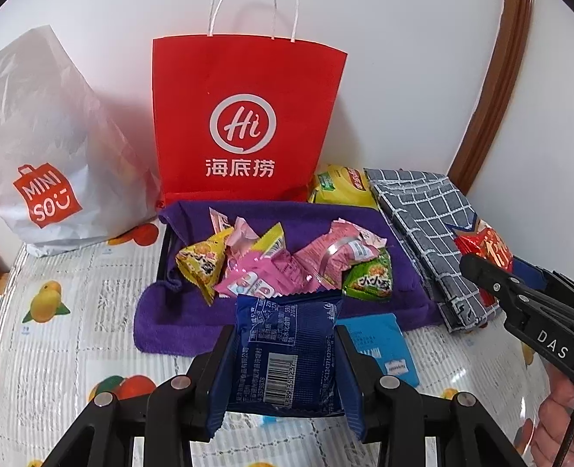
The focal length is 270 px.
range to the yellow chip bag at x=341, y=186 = 457 millimeters
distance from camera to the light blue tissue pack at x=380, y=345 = 223 millimeters
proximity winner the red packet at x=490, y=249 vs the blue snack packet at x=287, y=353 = The blue snack packet
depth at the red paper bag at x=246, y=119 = 312 millimeters
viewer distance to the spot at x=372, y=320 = 244 millimeters
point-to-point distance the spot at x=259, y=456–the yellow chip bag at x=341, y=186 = 415 millimeters
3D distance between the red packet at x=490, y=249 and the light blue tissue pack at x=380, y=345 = 134 millimeters
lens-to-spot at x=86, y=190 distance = 257 millimeters
